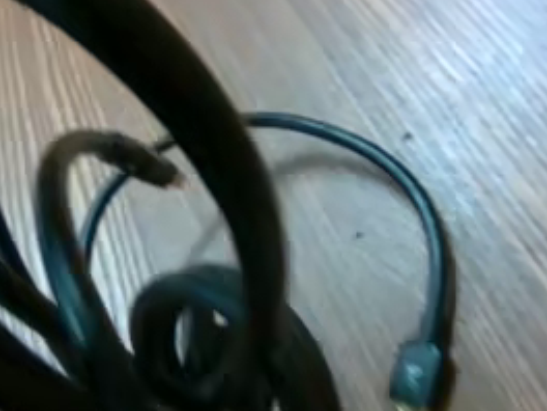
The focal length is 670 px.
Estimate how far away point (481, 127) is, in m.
0.222
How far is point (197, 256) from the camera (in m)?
0.273
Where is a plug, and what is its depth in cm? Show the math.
Location: (423, 368)
Edge pixels: (390, 391), (447, 402)
Span in pixels = sqrt((447 - 390)**2 + (402 - 391)**2) = 58 px
True span ~ 1.7 cm
Distance from the camera = focal length * true span / span in pixels = 670 * 1.7 / 58 = 19.6 cm
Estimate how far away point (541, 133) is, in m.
0.211
